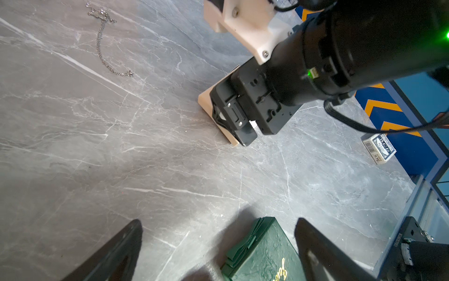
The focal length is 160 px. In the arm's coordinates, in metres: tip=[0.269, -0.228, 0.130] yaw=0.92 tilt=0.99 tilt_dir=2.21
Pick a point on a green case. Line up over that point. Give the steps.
Green case: pixel (256, 256)
Going straight down, the gripper lands at: (182, 224)
Error right in the picture ≈ 0.079 m
Error up in the picture ≈ -0.031 m
Picture right, in the arm's axes = (cos(yaw), sin(yaw)) = (cos(0.92), sin(0.92)) = (0.606, 0.796)
Picture up, in the arm's axes = (-sin(yaw), cos(yaw)) = (-0.796, 0.606)
Move = error right * picture right + error up * picture up = 0.079 * (0.606, 0.796) + (-0.031) * (-0.796, 0.606) = (0.073, 0.044) m
Target = tip + move = (0.269, -0.228) + (0.073, 0.044) = (0.342, -0.184) m
Distance to move = sqrt(0.073^2 + 0.044^2) = 0.085 m
Lined up to begin with (within 0.02 m)? 0.085 >= 0.02, so no
